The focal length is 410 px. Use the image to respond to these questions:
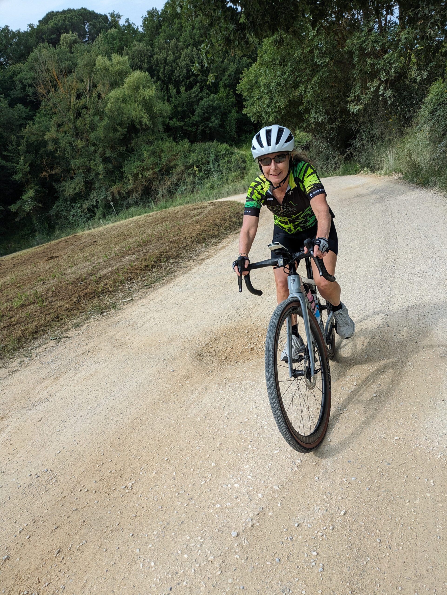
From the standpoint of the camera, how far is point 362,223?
9.73 m

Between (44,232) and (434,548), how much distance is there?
4209 cm

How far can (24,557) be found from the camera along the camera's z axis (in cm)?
268

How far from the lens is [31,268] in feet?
38.3

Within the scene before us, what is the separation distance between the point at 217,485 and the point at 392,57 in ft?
62.4

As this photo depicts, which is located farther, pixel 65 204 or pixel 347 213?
pixel 65 204

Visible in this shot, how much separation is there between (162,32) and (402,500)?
69.6m

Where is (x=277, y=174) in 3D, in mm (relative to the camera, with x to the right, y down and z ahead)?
(446, -1009, 3406)

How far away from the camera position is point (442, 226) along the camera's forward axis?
7965mm

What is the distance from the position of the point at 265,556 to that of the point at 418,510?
0.93 m

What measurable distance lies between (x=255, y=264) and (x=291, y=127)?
26.5 m

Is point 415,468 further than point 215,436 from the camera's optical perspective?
No

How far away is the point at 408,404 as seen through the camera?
10.7ft

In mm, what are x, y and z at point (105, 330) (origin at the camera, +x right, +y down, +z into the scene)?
(-1723, 489, 6082)

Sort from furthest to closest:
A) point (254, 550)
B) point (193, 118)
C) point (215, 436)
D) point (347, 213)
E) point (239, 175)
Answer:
1. point (193, 118)
2. point (239, 175)
3. point (347, 213)
4. point (215, 436)
5. point (254, 550)

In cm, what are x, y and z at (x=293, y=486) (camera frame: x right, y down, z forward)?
(46, 125, 275)

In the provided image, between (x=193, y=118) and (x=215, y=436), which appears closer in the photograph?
(x=215, y=436)

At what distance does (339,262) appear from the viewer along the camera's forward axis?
23.3 ft

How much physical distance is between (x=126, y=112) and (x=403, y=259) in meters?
39.5

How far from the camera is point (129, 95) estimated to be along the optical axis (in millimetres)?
40438

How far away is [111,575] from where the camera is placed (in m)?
2.42

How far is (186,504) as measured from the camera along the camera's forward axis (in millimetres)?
2793

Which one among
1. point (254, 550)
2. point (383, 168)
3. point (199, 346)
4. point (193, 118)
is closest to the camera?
point (254, 550)
